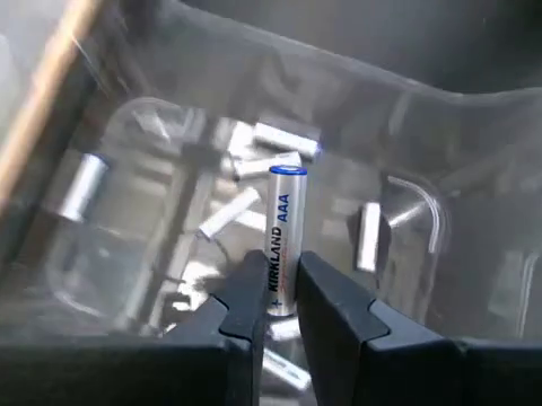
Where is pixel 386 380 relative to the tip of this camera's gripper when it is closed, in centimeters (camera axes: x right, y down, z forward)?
(1.4, 0.5, -5.7)

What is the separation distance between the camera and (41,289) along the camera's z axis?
20.8 centimetres

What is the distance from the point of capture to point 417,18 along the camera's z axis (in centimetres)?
28.0

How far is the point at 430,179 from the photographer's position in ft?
0.832

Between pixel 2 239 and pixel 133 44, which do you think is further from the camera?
pixel 133 44

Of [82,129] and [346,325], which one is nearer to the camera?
[346,325]

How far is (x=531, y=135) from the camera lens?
27.0cm

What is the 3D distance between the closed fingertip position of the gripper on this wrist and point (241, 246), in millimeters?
119

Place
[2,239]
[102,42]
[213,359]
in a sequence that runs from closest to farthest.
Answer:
[213,359], [2,239], [102,42]

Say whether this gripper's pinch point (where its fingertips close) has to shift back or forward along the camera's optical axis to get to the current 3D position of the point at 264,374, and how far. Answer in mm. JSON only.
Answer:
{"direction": "forward", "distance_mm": 99}

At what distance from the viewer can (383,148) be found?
253mm

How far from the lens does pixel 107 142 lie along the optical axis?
23.1 centimetres

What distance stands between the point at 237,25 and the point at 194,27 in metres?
0.031

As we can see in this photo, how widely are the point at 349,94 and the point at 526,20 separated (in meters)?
0.158

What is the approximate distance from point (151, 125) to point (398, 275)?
186 millimetres

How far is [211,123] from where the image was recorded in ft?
0.794

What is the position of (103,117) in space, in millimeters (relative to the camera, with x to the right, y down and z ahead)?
(-111, -56, 234)

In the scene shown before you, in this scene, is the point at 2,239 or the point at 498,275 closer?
the point at 2,239

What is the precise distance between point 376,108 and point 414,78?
0.129ft

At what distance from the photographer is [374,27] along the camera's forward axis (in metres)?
0.274

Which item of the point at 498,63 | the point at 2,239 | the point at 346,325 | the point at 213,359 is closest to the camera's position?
the point at 213,359

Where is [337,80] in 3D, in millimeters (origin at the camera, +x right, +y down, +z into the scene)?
(46, -86, 260)

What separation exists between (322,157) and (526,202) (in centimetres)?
14.4

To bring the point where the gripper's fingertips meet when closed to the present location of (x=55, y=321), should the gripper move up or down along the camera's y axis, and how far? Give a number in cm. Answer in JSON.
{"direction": "down", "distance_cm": 5.0}

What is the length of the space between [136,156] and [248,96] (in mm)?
85

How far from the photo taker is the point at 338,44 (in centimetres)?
26.7

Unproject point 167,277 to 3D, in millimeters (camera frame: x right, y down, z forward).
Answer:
(-63, 46, 218)
